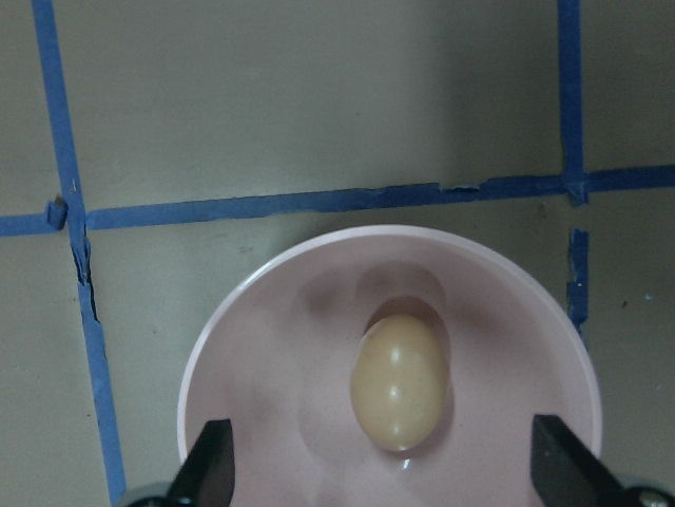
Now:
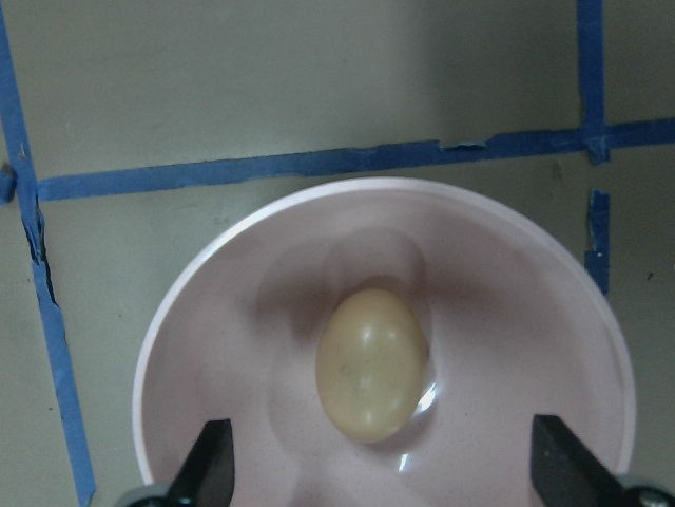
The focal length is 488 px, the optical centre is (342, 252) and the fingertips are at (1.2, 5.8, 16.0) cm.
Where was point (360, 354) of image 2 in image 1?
[389, 373]
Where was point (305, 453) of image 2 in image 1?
[333, 460]
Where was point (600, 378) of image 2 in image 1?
[575, 394]
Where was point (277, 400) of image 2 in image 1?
[310, 412]
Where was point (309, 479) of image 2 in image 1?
[333, 483]
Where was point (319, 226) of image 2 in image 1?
[339, 260]
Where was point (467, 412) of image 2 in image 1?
[478, 423]
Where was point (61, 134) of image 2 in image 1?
[108, 172]
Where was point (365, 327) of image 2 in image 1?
[393, 349]
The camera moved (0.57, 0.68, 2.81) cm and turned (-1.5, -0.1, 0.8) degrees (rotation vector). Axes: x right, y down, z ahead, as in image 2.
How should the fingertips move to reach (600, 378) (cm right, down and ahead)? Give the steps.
Match in image 1: (575, 394)
Lens distortion: small
Corrected for the turn = (575, 394) rotated by (1.5, 0.1, -0.8) degrees = (576, 377)
Shift in x = 576 − 600 = -24 px
Pixels from centre = 576 − 342 = 234 px
Depth = (focal length × move right − pixels from centre × move ahead) ÷ shift = (488 × 0.57 − 234 × 2.81) ÷ (-24) = (278.16 − 657.54) ÷ (-24) = -379.38 ÷ (-24) = 15.8 cm
Right of the camera = (x − centre x) × depth ÷ focal length = (600 − 342) × 15.8 ÷ 488 = 8.4 cm
Down from the camera = (y − centre y) × depth ÷ focal length = (378 − 252) × 15.8 ÷ 488 = 4.1 cm
From the fingertips = (right, down, depth) − fingertips = (8.4, 4.1, 15.8) − (1.2, 5.8, 16.0) = (7.2, -1.7, -0.2) cm
Is that point where the fingertips would close? no
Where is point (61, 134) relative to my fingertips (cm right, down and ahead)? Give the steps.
Match in image 1: (108, 172)
Lens distortion: small
Corrected for the turn = (108, 172) rotated by (1.5, 0.1, -0.8) degrees = (107, 162)
Shift in x = 107 − 61 = 46 px
Pixels from centre = 107 − 342 = -235 px
Depth = (focal length × move right − pixels from centre × move ahead) ÷ shift = (488 × 0.57 − (-235) × 2.81) ÷ 46 = (278.16 − (-660.35)) ÷ 46 = 938.51 ÷ 46 = 20.4 cm
Right of the camera = (x − centre x) × depth ÷ focal length = (61 − 342) × 20.4 ÷ 488 = -11.7 cm
Down from the camera = (y − centre y) × depth ÷ focal length = (134 − 252) × 20.4 ÷ 488 = -4.9 cm
From the fingertips = (right, down, depth) − fingertips = (-11.7, -4.9, 20.4) − (1.2, 5.8, 16.0) = (-12.9, -10.7, 4.4) cm
Is that point where the fingertips would close? no
